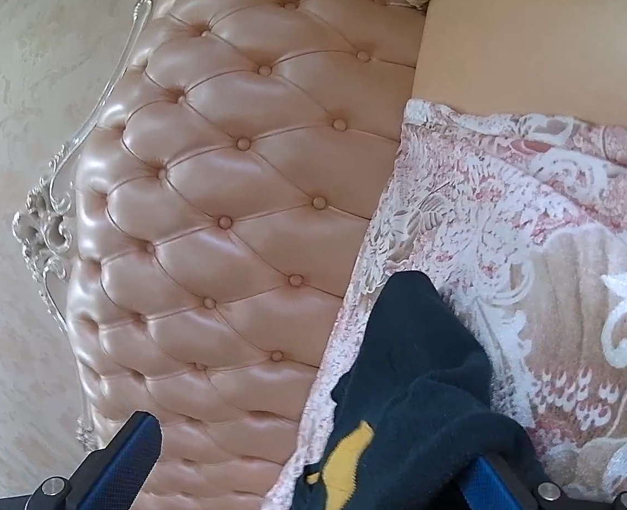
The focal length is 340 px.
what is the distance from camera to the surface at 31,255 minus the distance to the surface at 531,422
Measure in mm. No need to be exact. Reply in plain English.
How much farther the surface at 31,255 is than the surface at 531,422 from the camera: 580 mm.
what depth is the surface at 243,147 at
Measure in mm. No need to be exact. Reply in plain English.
From where the picture was taken, the surface at 243,147 is about 506 mm away.
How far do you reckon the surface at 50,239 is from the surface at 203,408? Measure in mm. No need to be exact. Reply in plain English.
The vector from the surface at 50,239 to the surface at 203,408 has a length of 575 mm.
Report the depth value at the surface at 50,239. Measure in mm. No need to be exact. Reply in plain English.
The surface at 50,239 appears at a camera distance of 666 mm.
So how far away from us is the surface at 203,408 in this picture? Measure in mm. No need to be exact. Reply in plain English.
The distance between the lens and the surface at 203,408 is 587 mm.
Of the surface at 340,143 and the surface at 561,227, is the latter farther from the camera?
nope
